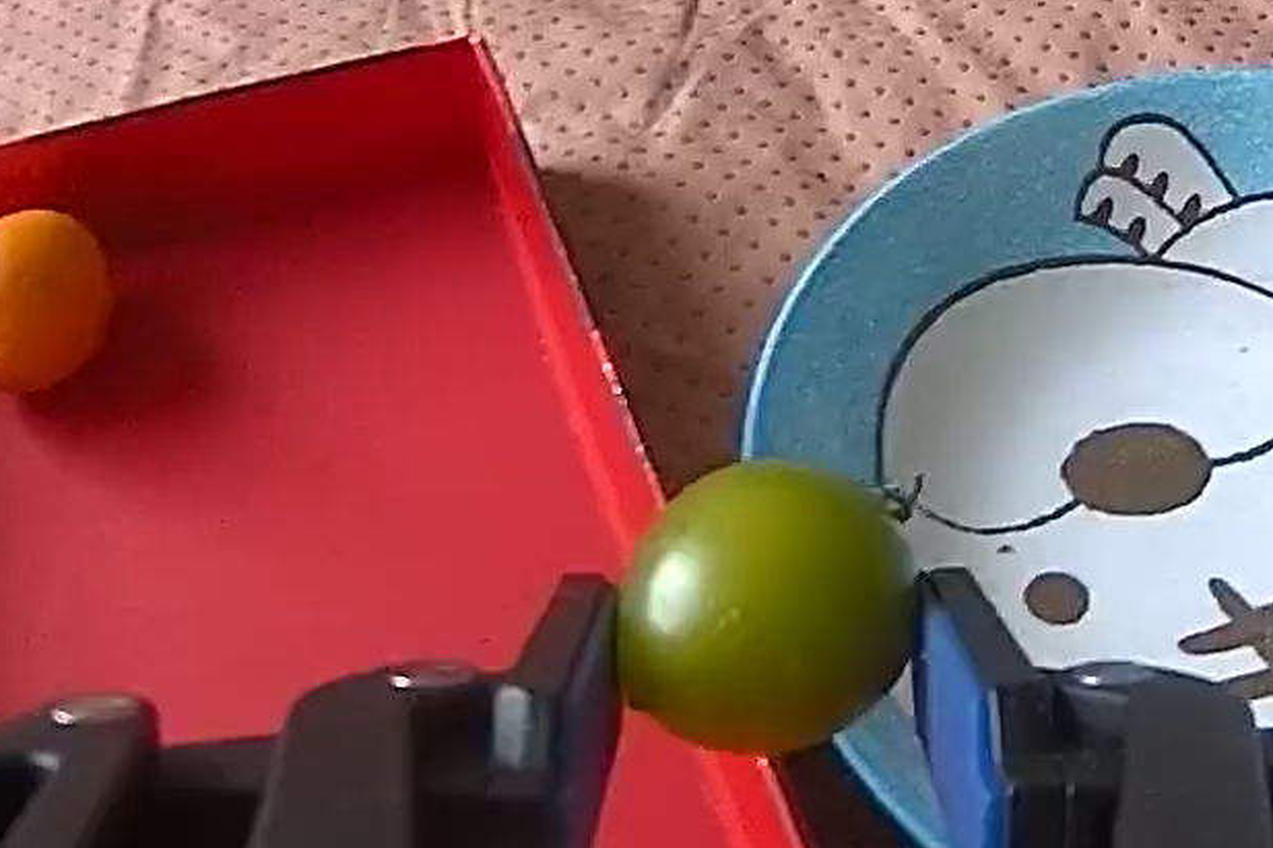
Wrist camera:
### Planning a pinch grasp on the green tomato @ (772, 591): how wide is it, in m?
0.028 m

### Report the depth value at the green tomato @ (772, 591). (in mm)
140 mm

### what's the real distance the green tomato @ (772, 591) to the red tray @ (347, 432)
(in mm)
148 mm

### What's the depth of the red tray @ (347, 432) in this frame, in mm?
268 mm

